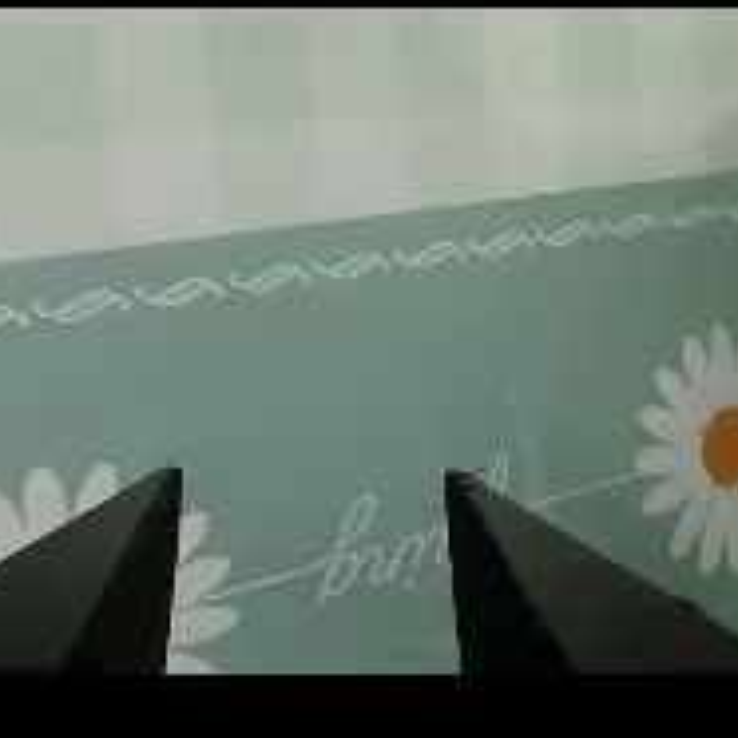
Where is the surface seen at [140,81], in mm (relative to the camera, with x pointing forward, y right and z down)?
(331, -80, -101)

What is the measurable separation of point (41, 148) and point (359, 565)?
195 millimetres

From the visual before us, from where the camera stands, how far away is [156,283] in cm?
33.7

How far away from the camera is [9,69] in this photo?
31.1cm

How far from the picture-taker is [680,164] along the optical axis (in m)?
0.44

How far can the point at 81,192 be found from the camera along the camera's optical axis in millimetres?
324

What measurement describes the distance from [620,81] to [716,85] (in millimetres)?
56

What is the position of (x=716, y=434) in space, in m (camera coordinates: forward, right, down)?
(0.460, 0.165, 0.031)

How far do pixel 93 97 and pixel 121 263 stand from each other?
58 mm

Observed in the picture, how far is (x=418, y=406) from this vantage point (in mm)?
387

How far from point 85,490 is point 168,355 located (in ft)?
0.18

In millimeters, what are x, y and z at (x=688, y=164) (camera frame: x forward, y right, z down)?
(445, 147, -94)

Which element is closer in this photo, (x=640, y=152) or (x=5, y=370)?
(x=5, y=370)

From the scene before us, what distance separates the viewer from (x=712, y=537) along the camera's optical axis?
0.46 metres

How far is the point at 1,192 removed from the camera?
31.2cm

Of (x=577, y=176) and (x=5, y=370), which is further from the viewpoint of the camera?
(x=577, y=176)

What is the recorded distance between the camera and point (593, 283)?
1.391 feet

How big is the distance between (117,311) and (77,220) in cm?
3.4

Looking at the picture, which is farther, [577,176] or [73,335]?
[577,176]

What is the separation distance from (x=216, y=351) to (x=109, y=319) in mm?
41

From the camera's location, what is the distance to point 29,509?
32.1 cm
